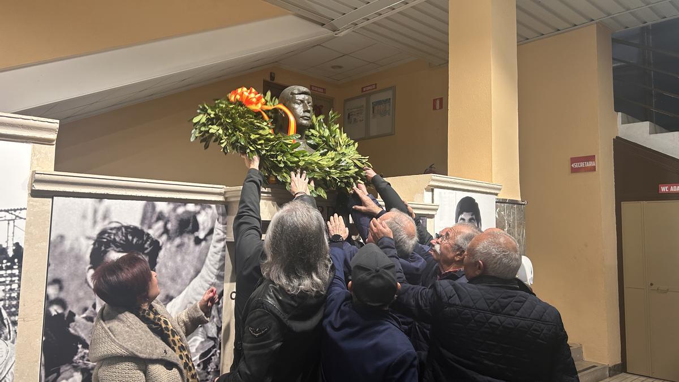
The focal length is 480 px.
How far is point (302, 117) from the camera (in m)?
2.428
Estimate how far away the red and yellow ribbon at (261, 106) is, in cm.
217.6
